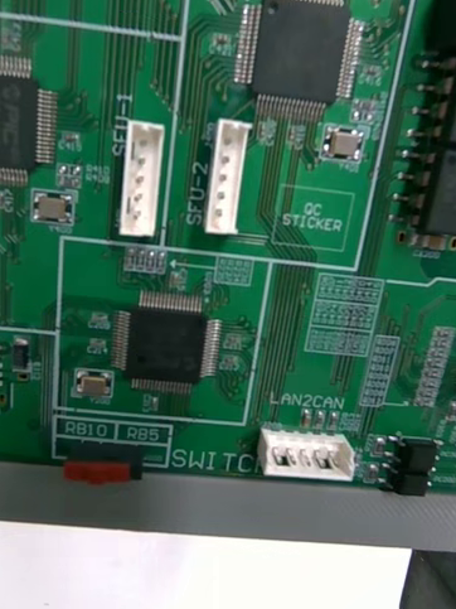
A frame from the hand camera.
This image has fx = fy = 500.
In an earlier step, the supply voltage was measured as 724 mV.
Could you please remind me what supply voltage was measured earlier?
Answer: The supply voltage measured earlier was 724 mV.
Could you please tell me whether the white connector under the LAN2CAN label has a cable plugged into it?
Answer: No, the connector under the LAN2CAN label is empty.
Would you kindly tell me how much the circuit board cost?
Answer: I'm afraid the photo can't show what the circuit board cost.
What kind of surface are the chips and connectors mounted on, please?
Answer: A green printed circuit board
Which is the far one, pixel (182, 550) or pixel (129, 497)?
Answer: pixel (182, 550)
